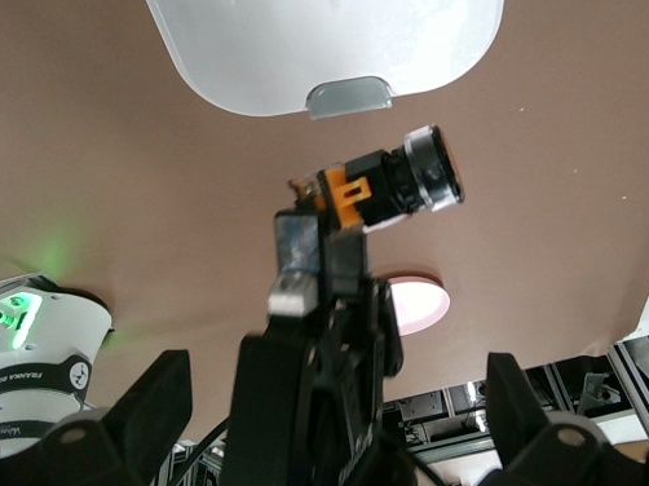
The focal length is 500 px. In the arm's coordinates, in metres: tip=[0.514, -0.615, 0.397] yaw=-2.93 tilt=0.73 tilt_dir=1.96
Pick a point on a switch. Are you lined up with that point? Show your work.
Switch: pixel (385, 186)
Where the gripper would land if lowered vertically: (293, 24)
Gap right in the image ~ 0.035 m
Gap up in the image ~ -0.017 m
Image right, in the arm's axes = (cos(yaw), sin(yaw)) = (cos(-2.93), sin(-2.93)) = (-0.978, -0.210)
Image up, in the arm's axes = (-sin(yaw), cos(yaw)) = (0.210, -0.978)
Move = gap right * image right + gap up * image up = 0.035 * (-0.978, -0.210) + (-0.017) * (0.210, -0.978) = (-0.038, 0.009) m
Goal = tip + move = (0.514, -0.615) + (-0.038, 0.009) = (0.476, -0.606) m
Length of the move = sqrt((-0.038)**2 + 0.009**2) = 0.039 m
Lined up (within 0.02 m)? 0.039 >= 0.02, so no
